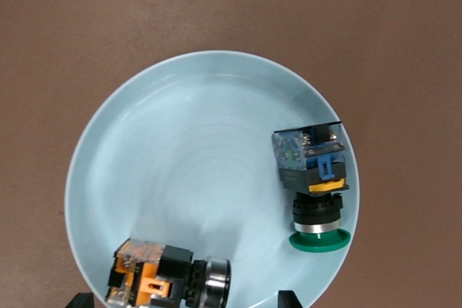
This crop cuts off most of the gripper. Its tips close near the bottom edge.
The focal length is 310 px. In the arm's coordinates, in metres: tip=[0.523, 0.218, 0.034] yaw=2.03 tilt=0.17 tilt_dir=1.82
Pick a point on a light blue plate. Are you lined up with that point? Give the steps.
Light blue plate: pixel (173, 168)
Spot straight below the gripper: (186, 290)
Offset right in the image ≈ -0.003 m
Offset up in the image ≈ 0.065 m
Image right, in the arm's axes = (cos(yaw), sin(yaw)) = (cos(2.03), sin(2.03)) = (-0.443, 0.896)
Image up, in the arm's axes = (-sin(yaw), cos(yaw)) = (-0.896, -0.443)
Move = offset right × image right + offset up × image up = -0.003 × (-0.443, 0.896) + 0.065 × (-0.896, -0.443) = (-0.057, -0.031) m
New position = tip + move = (0.523, 0.218) + (-0.057, -0.031) = (0.466, 0.187) m
Distance to move = √((-0.057)² + (-0.031)²) = 0.065 m
Lined up (within 0.02 m)? 0.065 ≥ 0.02, so no
